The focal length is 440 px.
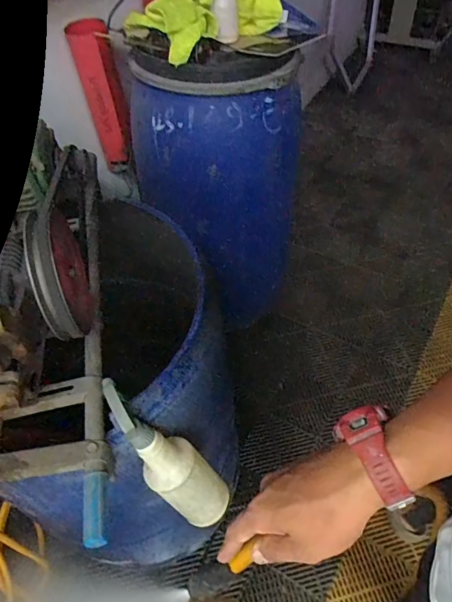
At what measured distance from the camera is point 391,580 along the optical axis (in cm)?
117.6

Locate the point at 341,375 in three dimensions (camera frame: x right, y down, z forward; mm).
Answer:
(432, 280, 1638)

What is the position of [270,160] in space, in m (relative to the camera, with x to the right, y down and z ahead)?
(0.116, -0.368, 1.144)

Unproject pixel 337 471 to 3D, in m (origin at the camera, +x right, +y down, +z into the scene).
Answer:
(0.088, 0.134, 0.345)

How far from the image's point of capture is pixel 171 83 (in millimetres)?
996

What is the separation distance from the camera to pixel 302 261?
69.26 inches

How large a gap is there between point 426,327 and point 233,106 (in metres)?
1.175

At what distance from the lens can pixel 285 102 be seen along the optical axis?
1060mm

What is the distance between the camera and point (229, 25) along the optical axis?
40.47 inches

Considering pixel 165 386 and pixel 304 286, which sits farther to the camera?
pixel 304 286

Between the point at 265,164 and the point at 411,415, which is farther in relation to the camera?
the point at 265,164

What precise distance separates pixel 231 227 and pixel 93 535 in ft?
3.116

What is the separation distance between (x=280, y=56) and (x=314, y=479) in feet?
3.074

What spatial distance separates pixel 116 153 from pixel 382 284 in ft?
3.676

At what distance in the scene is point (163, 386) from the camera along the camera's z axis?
2.092 feet

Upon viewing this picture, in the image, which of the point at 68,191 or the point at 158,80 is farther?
the point at 158,80

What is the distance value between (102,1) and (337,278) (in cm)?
120.8

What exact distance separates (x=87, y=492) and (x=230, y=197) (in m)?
0.870

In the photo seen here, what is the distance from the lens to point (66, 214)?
814mm

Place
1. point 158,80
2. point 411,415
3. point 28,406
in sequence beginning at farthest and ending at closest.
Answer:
1. point 158,80
2. point 28,406
3. point 411,415

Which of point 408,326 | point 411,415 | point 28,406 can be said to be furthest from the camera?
point 408,326

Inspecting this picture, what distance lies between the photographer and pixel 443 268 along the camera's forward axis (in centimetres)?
186.6

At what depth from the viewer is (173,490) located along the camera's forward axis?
2.122 ft
